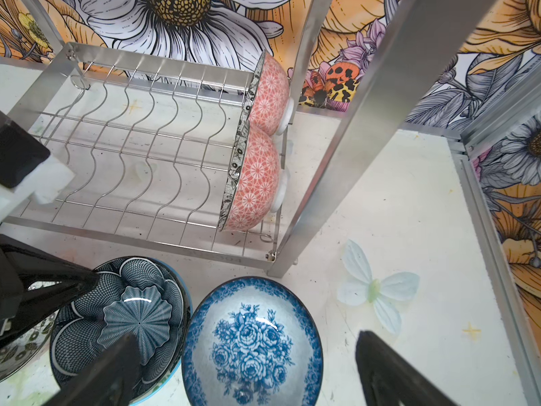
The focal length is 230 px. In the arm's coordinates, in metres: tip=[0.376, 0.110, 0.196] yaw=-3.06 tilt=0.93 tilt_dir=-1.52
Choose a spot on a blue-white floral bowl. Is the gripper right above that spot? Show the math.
Blue-white floral bowl: at (253, 345)
Going straight down, the gripper lands at: (239, 339)
Offset right in the picture ≈ 0.015 m
Offset up in the picture ≈ -0.005 m
Picture right, in the arm's axes = (cos(yaw), sin(yaw)) = (cos(-3.06), sin(-3.06)) = (-0.997, -0.082)
Picture up, in the arm's axes = (-sin(yaw), cos(yaw)) = (0.082, -0.997)
Move = offset right × picture right + offset up × picture up = 0.015 × (-0.997, -0.082) + (-0.005) × (0.082, -0.997) = (-0.015, 0.004) m
Target = tip + move = (0.376, 0.110) + (-0.015, 0.004) = (0.361, 0.114) m
Distance to move = √((-0.015)² + 0.004²) = 0.016 m
Lined up (within 0.02 m)? 0.016 < 0.02, so yes
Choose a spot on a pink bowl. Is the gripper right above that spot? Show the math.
Pink bowl: at (255, 170)
Going straight down, the gripper lands at: (239, 339)
Offset right in the picture ≈ 0.011 m
Offset up in the picture ≈ 0.127 m
Picture right, in the arm's axes = (cos(yaw), sin(yaw)) = (cos(-3.06), sin(-3.06)) = (-0.997, -0.082)
Picture up, in the arm's axes = (-sin(yaw), cos(yaw)) = (0.082, -0.997)
Move = offset right × picture right + offset up × picture up = 0.011 × (-0.997, -0.082) + 0.127 × (0.082, -0.997) = (-0.001, -0.128) m
Target = tip + move = (0.376, 0.110) + (-0.001, -0.128) = (0.375, -0.018) m
Distance to move = √((-0.001)² + (-0.128)²) = 0.128 m
Lined up (within 0.02 m)? 0.128 ≥ 0.02, so no
